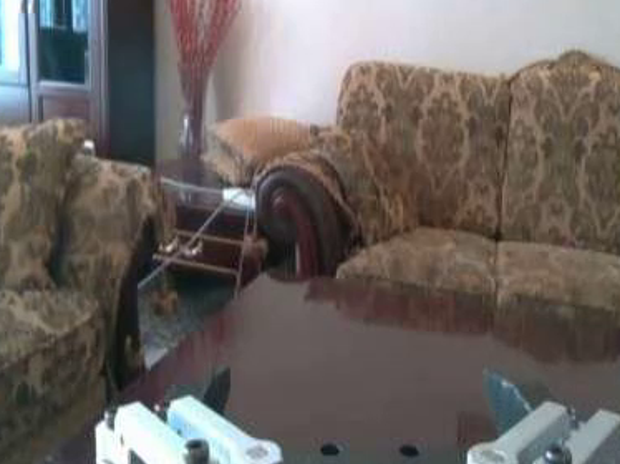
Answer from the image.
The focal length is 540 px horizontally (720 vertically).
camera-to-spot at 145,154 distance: 3.04 metres.
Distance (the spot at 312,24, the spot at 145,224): 1.52 metres.
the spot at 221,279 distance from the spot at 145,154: 1.14 metres.
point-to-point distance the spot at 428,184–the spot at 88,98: 1.73 metres.
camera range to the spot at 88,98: 2.75 metres.
